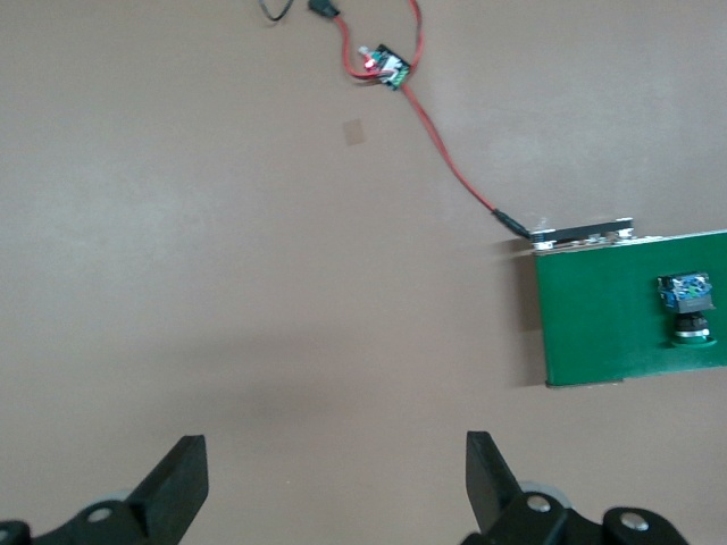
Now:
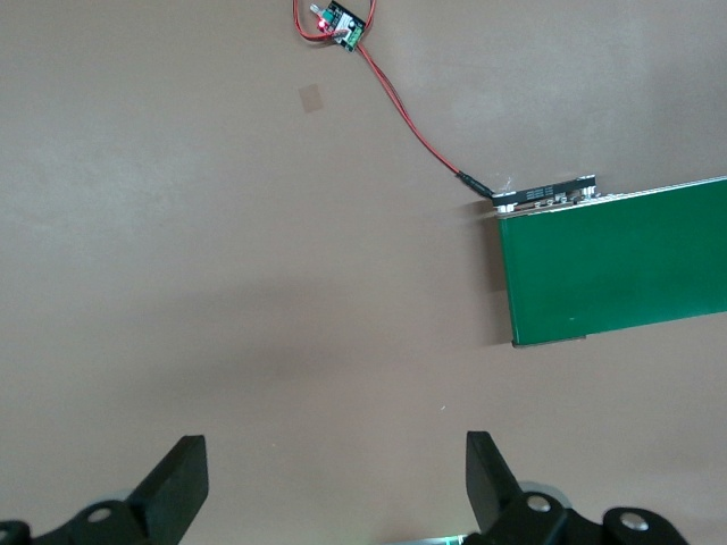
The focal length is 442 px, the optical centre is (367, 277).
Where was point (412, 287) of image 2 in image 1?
[443, 322]
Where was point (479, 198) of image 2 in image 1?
[514, 236]
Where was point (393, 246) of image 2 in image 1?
[426, 280]
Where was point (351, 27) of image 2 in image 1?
[397, 68]
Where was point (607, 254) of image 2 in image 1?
[645, 296]
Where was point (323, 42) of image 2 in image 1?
[369, 81]
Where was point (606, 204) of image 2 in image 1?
[643, 246]
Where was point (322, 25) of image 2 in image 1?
[369, 65]
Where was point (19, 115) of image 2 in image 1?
[73, 135]
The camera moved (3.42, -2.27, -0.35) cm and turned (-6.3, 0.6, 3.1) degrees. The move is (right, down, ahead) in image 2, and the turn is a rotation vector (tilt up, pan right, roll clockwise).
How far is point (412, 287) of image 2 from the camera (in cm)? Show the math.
Same point in image 1: (443, 322)
Lens distortion: small
With the camera's turn undone = (443, 322) rotated by (6.3, -0.6, -3.1) degrees = (439, 269)
Shift in x = 439 - 412 = 27 px
Pixels from centre = 439 - 367 = 72 px
Depth = (focal length · move right - pixels from centre · move ahead) / shift = (442 · 3.42 - 72 · (-0.35)) / 27 = (1511.64 - (-25.2)) / 27 = 1536.84 / 27 = 56.9 cm
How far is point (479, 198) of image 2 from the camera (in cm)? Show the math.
Same point in image 1: (514, 236)
Lens distortion: small
With the camera's turn undone = (514, 236) rotated by (6.3, -0.6, -3.1) degrees = (508, 179)
Shift in x = 508 - 479 = 29 px
Pixels from centre = 508 - 367 = 141 px
Depth = (focal length · move right - pixels from centre · move ahead) / shift = (442 · 3.42 - 141 · (-0.35)) / 29 = (1511.64 - (-49.35)) / 29 = 1560.99 / 29 = 53.8 cm
